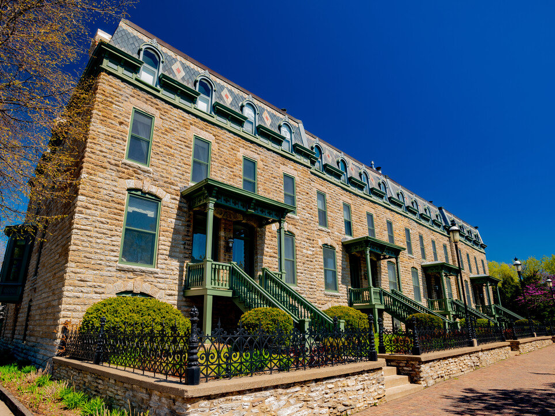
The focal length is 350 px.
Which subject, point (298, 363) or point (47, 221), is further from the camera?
point (47, 221)

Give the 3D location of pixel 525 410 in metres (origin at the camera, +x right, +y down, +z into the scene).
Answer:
(4.93, 4.03, 6.79)

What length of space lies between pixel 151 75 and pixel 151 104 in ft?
4.28

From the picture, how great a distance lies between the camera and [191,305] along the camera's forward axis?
1174 cm

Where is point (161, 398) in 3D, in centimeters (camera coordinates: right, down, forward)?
(-179, 295, 538)

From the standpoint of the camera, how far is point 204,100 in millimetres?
14787

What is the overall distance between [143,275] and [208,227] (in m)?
2.49

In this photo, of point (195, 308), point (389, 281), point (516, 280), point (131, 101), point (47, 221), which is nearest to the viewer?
point (195, 308)

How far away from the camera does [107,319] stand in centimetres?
855

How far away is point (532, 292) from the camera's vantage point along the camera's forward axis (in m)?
32.8

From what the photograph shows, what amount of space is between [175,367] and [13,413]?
165 inches

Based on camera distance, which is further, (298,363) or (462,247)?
(462,247)

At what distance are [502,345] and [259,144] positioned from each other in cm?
1429

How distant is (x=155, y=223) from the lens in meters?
11.6

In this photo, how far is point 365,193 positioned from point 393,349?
44.7 feet

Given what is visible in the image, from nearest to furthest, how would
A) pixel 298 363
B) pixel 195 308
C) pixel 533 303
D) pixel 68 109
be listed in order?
pixel 195 308 < pixel 298 363 < pixel 68 109 < pixel 533 303

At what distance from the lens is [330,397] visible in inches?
274

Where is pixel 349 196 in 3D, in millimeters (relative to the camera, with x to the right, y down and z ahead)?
(4505, -702, 21539)

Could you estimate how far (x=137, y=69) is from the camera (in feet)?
41.5

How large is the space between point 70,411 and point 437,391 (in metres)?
8.68

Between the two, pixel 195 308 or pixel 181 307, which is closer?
pixel 195 308

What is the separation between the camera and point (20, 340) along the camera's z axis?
13641 mm

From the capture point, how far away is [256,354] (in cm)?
633
